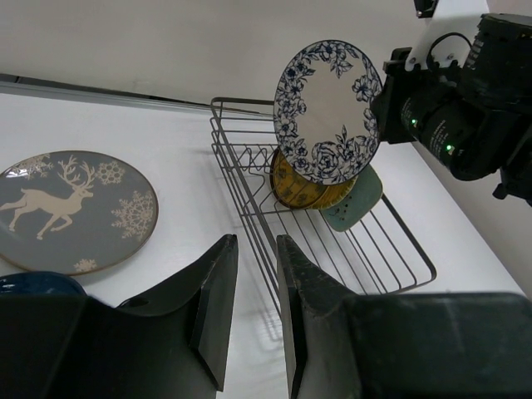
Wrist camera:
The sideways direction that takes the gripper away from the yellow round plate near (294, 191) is left.
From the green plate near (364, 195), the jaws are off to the left as seen in the photo.
